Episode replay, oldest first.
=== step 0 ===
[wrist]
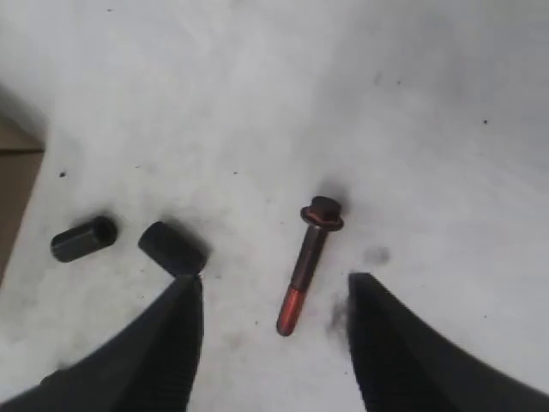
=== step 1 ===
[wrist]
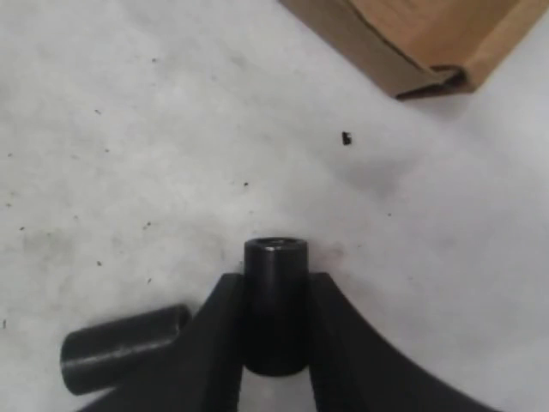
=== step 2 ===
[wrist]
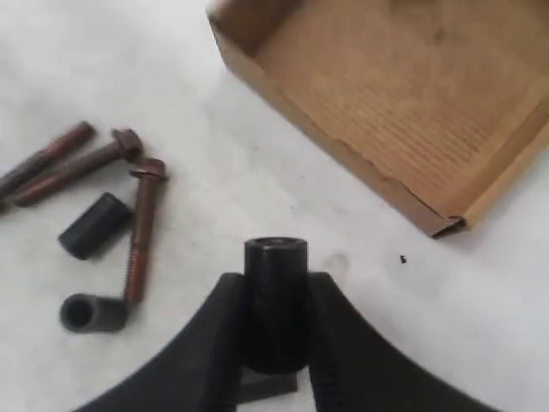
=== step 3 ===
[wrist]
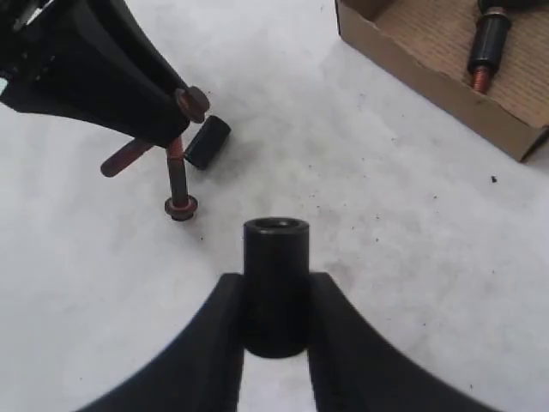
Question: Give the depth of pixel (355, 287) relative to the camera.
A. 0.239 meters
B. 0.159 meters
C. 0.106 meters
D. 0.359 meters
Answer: A

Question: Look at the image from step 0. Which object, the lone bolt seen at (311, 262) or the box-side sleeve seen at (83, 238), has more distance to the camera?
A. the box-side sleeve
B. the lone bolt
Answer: A

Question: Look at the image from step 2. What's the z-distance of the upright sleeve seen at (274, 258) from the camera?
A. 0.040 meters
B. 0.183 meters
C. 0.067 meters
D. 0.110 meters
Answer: D

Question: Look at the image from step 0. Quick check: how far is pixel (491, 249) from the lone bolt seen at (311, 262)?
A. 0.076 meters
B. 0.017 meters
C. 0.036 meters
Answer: A

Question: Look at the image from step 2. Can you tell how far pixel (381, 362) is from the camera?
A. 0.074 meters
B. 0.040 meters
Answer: A

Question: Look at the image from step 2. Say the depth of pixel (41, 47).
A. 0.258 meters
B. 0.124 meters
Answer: A

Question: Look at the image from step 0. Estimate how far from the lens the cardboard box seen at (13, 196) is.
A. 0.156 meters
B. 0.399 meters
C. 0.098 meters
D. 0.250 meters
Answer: D

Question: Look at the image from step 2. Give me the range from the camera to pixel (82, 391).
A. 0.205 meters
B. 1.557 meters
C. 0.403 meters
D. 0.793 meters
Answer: A

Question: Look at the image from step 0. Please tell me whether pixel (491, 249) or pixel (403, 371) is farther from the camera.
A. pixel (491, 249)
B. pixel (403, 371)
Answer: A

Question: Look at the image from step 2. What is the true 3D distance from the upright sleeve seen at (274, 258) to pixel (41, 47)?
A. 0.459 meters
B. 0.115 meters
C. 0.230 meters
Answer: C

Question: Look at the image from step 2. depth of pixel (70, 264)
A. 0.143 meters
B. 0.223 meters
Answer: B

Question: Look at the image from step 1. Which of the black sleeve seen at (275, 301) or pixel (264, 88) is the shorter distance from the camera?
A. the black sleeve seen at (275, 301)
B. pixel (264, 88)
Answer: A

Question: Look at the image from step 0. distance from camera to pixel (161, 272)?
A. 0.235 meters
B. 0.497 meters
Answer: A

